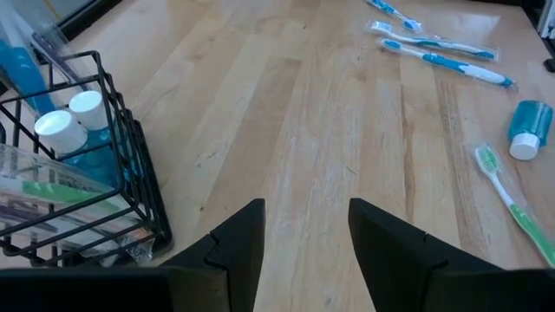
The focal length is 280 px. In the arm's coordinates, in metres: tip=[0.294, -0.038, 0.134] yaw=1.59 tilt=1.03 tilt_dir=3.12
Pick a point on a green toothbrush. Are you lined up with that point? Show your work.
Green toothbrush: at (511, 203)
Going straight down, the gripper lands at: (280, 295)
Offset right in the image ≈ 0.224 m
Offset up in the image ≈ 0.082 m
Image right, in the arm's axes = (cos(yaw), sin(yaw)) = (cos(1.59), sin(1.59)) = (-0.019, 1.000)
Image up, in the arm's axes = (-sin(yaw), cos(yaw)) = (-1.000, -0.019)
Move = offset right · image right + offset up · image up = 0.224 · (-0.019, 1.000) + 0.082 · (-1.000, -0.019) = (-0.086, 0.222) m
Target = tip + move = (0.294, -0.038) + (-0.086, 0.222) = (0.208, 0.184) m
Length of the move = √((-0.086)² + 0.222²) = 0.238 m
Lined up (within 0.02 m)? 0.238 ≥ 0.02, so no
